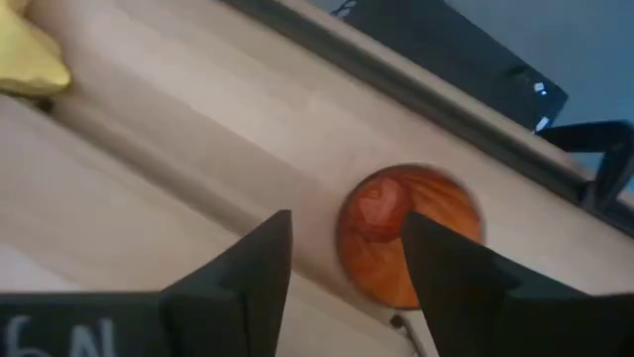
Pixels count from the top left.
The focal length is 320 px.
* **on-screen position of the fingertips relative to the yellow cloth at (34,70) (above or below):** below
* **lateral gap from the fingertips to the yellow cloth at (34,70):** left by 10 inches
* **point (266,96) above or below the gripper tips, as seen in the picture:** above
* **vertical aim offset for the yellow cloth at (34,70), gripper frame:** up by 2 inches
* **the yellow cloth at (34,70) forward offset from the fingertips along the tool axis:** 7 inches
